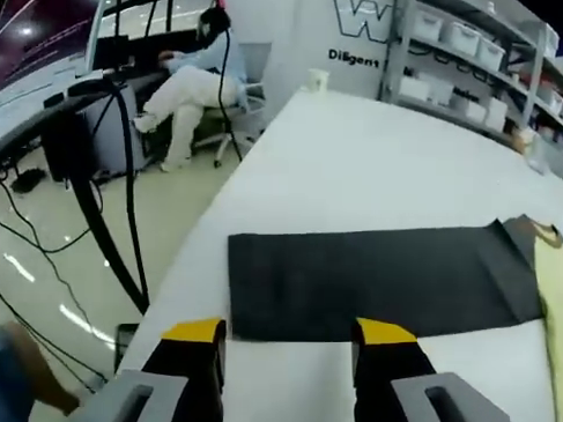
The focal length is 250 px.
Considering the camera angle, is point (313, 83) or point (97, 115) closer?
point (313, 83)

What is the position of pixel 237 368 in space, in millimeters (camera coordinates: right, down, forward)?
(-26, 90, 119)

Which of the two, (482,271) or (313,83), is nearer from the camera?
(482,271)

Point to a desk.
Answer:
(16,120)

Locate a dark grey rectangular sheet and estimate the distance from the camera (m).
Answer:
[369, 282], 0.175 m

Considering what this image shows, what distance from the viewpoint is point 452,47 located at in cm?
128.6

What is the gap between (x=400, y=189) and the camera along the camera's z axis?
29.5 centimetres

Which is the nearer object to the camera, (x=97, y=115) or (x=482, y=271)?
(x=482, y=271)

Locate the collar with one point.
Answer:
(548, 234)

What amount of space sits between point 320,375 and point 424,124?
793 millimetres

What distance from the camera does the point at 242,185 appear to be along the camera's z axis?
0.885 ft

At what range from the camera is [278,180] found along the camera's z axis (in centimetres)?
28.3

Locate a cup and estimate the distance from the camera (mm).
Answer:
(317, 80), 719 mm

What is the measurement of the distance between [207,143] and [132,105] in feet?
3.061

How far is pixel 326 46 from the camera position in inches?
79.69

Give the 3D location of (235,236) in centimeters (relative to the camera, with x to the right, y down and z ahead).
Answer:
(-3.9, 2.1, 20.5)

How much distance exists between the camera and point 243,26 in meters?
1.794

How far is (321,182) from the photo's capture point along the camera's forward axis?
0.289 meters

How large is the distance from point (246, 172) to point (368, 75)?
244.3 cm

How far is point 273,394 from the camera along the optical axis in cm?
10.7

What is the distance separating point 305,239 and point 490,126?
102.06 inches
